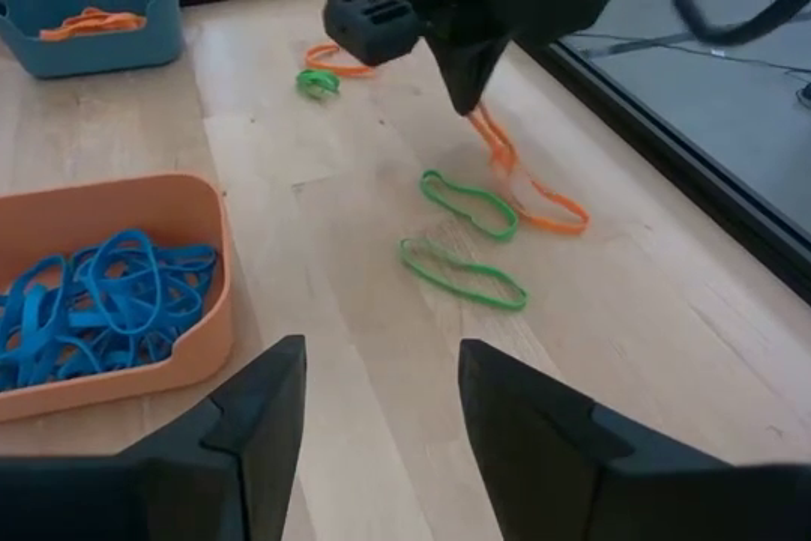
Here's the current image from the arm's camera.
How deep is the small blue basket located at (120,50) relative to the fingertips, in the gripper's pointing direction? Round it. 36 centimeters
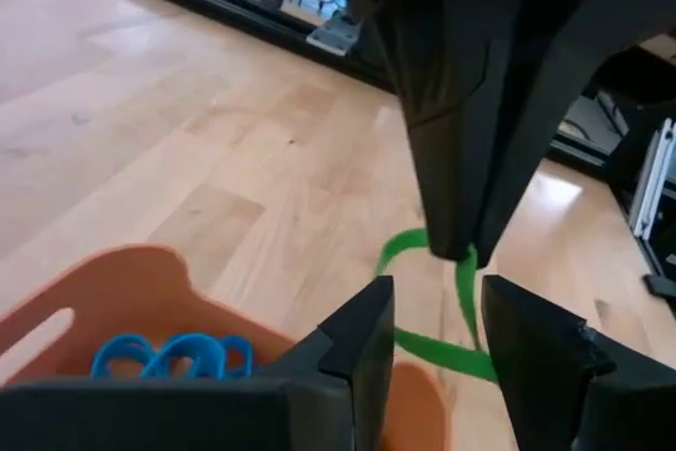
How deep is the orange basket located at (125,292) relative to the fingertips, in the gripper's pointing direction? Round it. 6 centimeters
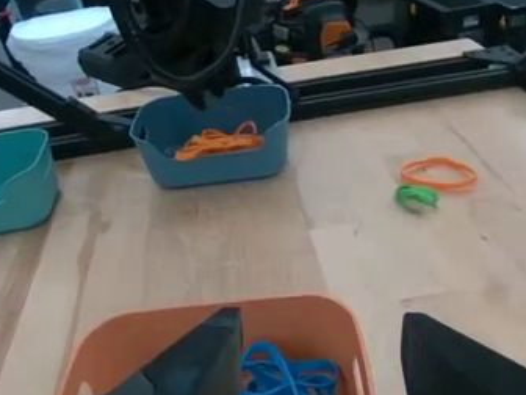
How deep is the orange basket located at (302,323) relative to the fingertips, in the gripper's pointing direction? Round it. 17 centimeters
